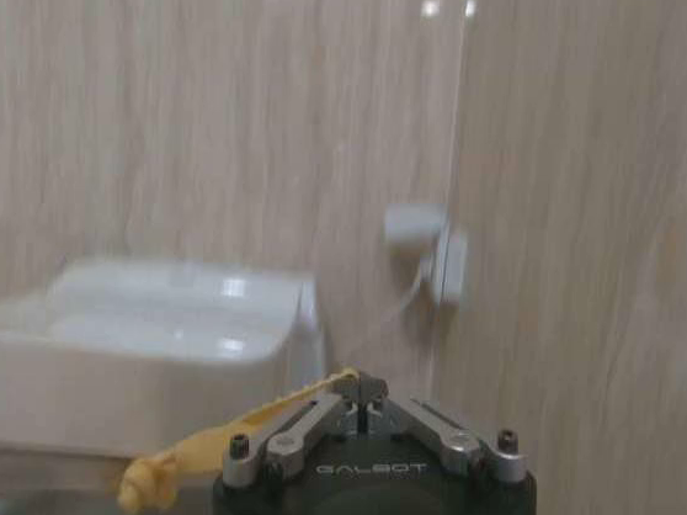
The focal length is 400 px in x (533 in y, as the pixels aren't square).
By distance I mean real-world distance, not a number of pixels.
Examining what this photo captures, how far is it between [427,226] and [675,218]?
1.463 feet

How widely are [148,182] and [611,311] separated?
79.3 centimetres

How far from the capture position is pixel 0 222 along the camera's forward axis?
0.778 meters

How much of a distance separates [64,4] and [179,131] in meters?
0.294

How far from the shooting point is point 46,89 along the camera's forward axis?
79.2cm

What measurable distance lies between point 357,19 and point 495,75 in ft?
1.080

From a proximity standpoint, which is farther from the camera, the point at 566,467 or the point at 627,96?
the point at 566,467

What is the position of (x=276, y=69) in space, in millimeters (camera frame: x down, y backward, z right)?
(-288, -818, -138)

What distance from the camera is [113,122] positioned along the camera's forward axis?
0.797 metres

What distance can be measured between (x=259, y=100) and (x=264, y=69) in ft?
0.158

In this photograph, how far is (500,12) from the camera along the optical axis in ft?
2.034

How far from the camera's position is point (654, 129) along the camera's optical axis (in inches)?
11.31

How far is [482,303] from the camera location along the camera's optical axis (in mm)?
582

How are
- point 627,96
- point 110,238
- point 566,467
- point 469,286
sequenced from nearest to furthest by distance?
point 627,96, point 566,467, point 469,286, point 110,238

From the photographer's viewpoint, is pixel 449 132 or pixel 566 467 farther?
pixel 449 132

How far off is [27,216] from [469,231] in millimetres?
843

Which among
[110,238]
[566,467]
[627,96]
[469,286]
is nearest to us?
[627,96]

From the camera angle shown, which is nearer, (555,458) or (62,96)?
(555,458)

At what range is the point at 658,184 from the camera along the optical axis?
0.925 ft

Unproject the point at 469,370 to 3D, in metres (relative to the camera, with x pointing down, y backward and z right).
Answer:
(0.130, -0.610, 0.194)

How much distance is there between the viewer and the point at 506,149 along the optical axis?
1.785ft

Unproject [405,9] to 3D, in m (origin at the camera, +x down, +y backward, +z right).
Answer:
(-0.380, -0.817, 0.126)

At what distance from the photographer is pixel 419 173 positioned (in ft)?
2.668
